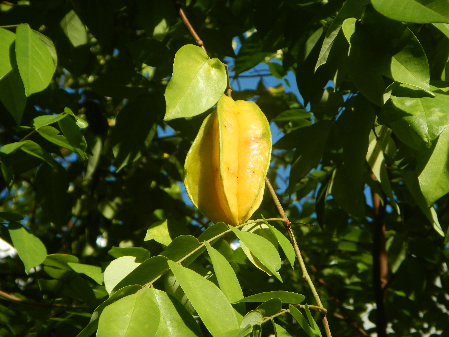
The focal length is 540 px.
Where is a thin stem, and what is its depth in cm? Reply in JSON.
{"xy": [209, 241], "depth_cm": 36.4}
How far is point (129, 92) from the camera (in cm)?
50.9
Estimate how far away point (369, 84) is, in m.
0.376
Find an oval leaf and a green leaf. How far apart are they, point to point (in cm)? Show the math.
Oval leaf: at (193, 83), depth ≈ 37.2 cm
Green leaf: at (356, 139), depth ≈ 42.9 cm
Difference across the image ≈ 13.1 cm
Depth difference = 42.9 − 37.2 = 5.7 cm
Total distance = √(difference across the image² + depth difference²) = √(13.1² + 5.7²) = 14.3 cm
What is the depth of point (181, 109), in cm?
35.8
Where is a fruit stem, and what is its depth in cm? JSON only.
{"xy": [229, 85], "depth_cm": 43.7}
